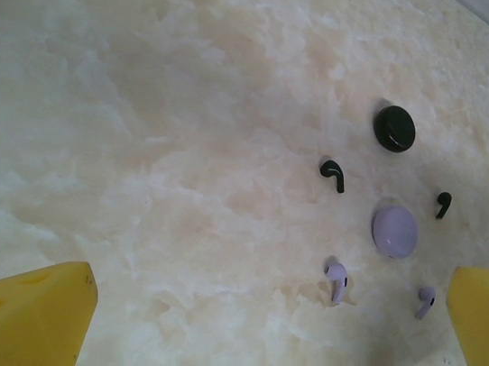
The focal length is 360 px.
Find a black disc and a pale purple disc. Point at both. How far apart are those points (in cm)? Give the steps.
Black disc: pixel (393, 128), depth ≈ 35.5 cm
Pale purple disc: pixel (395, 231), depth ≈ 32.3 cm
Offset across the image ≈ 9.6 cm
Depth offset = 35.5 - 32.3 = 3.2 cm
Total distance = sqrt(offset across the image^2 + depth offset^2) = sqrt(9.6^2 + 3.2^2) = 10.1 cm
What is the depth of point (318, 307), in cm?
28.4
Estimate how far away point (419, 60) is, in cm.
44.4
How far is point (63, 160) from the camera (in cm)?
21.0
